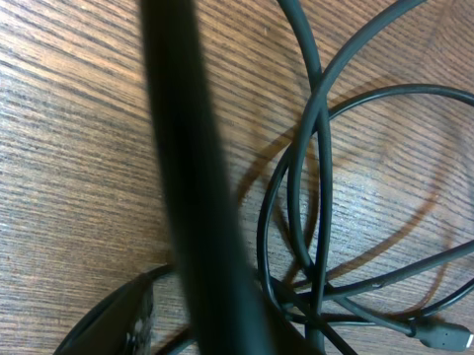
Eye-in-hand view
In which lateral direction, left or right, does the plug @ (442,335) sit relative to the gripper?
For the plug @ (442,335), it's right.
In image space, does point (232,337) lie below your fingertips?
Yes.
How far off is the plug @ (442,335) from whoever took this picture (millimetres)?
It's about 153 millimeters away.
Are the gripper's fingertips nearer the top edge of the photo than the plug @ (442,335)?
Yes.
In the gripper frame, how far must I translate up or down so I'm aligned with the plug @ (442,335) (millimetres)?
Moving 64 millimeters down aligns it.
